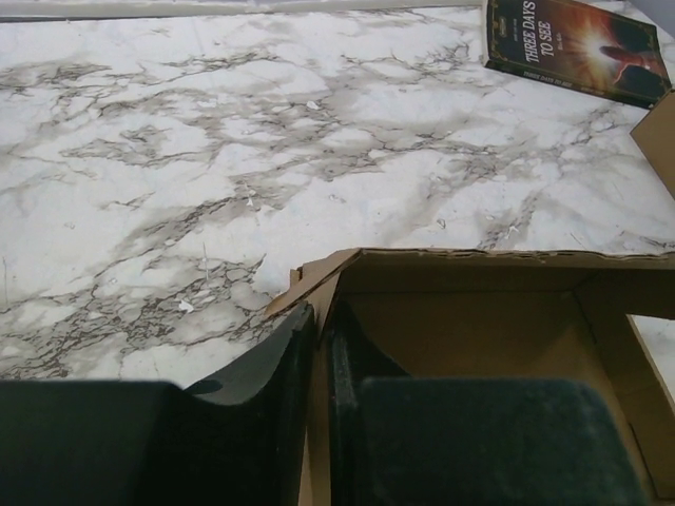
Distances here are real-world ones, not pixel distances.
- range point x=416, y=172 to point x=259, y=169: 12 cm
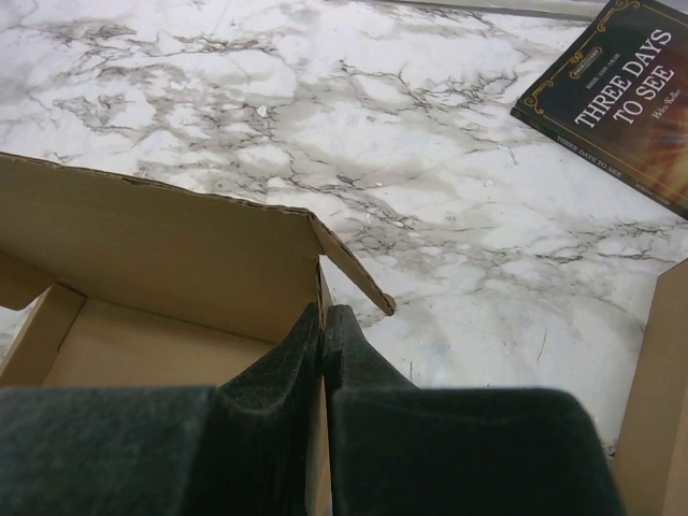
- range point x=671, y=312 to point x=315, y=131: 27 cm
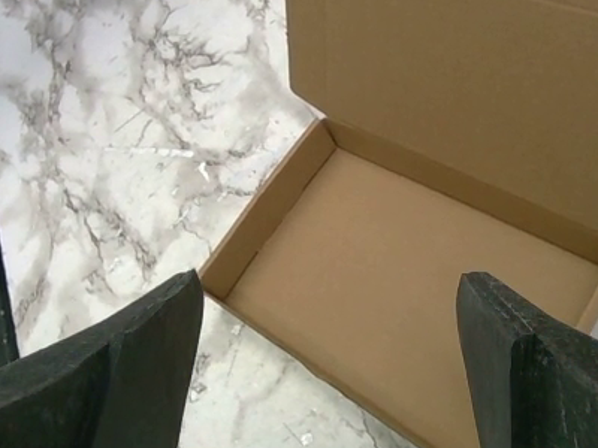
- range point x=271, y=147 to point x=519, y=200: 19 cm
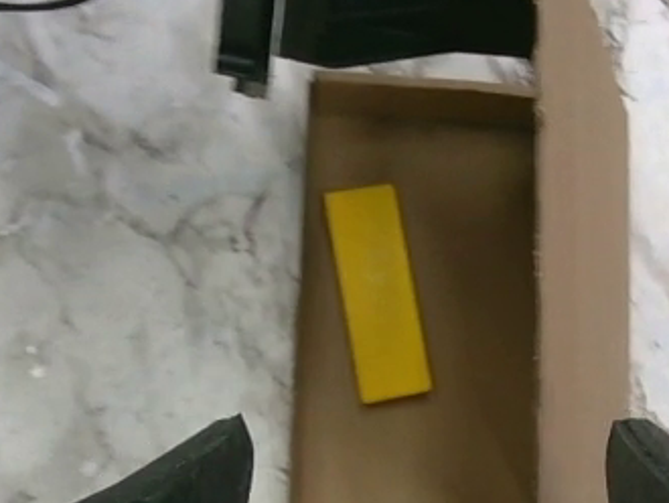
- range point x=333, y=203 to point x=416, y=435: 10 cm
